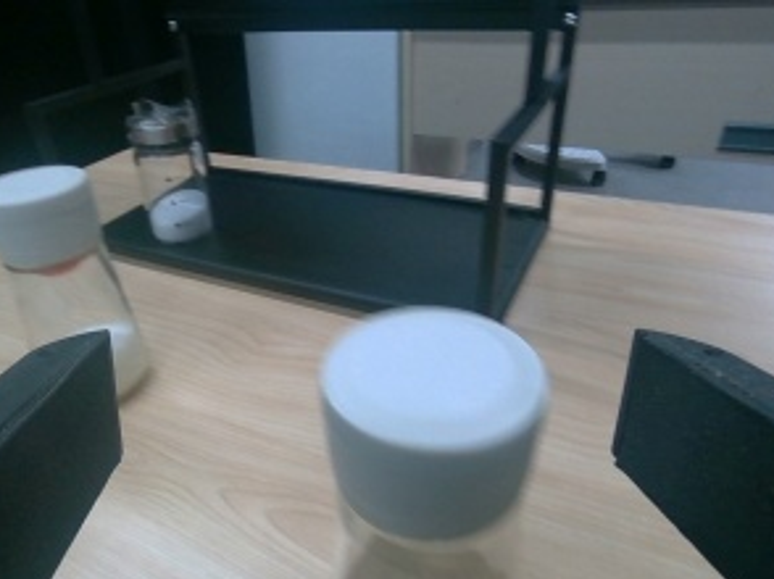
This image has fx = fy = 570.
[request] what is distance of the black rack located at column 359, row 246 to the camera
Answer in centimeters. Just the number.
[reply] 45.7
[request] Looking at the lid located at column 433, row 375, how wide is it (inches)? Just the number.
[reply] 1.6
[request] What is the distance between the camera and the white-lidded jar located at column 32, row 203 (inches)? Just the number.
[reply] 9.5
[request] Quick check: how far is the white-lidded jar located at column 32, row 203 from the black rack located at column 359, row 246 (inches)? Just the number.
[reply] 10.4
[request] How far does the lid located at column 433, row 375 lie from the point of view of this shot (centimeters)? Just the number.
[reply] 12.2
